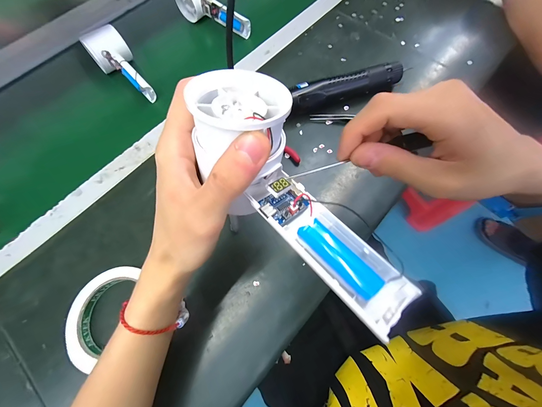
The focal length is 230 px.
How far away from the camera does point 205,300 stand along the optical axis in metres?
0.269

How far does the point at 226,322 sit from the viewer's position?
0.264 metres

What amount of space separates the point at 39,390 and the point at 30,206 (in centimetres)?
33.6

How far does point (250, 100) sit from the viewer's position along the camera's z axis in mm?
142

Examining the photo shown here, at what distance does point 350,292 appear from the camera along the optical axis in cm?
12.1

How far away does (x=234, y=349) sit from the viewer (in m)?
0.252

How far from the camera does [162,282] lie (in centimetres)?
15.6

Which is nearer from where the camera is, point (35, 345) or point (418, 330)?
point (35, 345)

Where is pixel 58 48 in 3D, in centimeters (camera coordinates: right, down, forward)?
(-44.3, -32.3, 48.1)

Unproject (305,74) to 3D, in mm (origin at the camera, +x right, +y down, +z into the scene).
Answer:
(60, -222, 396)

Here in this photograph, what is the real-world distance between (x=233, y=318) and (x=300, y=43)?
1.511ft

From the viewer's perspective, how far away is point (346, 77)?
1.117ft

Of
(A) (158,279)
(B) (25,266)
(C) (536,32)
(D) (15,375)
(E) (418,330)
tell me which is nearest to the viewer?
(A) (158,279)

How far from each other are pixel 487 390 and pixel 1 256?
0.552 m

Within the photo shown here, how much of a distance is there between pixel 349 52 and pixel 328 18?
0.317 ft

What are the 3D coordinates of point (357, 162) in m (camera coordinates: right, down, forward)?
(0.059, -0.028, 0.157)

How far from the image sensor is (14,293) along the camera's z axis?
272mm

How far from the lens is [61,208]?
315mm

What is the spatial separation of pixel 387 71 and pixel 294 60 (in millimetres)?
157

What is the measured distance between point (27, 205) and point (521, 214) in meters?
0.711

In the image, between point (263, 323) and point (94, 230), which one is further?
point (94, 230)

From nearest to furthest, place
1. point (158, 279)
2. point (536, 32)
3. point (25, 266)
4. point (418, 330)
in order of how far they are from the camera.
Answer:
point (158, 279), point (25, 266), point (418, 330), point (536, 32)

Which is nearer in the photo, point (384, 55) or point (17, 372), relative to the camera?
point (17, 372)
